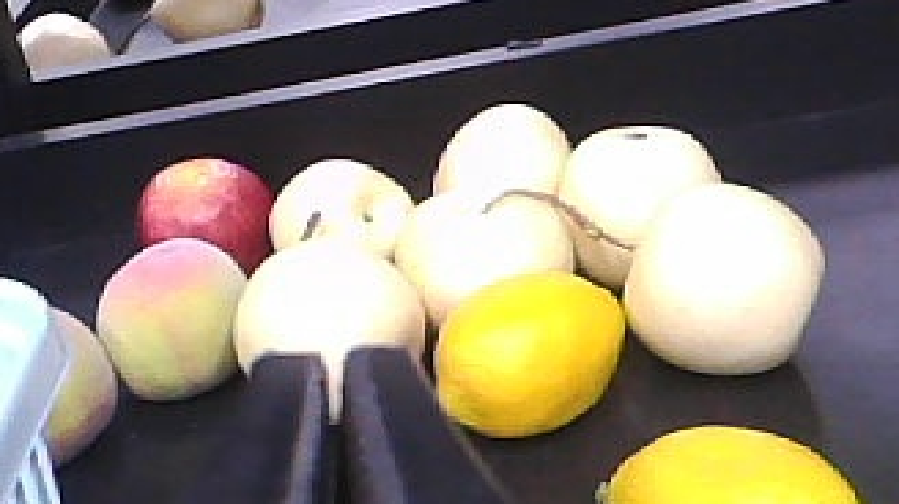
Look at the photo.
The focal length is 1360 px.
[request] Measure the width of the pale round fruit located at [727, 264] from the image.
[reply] about 3 inches
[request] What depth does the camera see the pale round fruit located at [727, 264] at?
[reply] about 22 inches
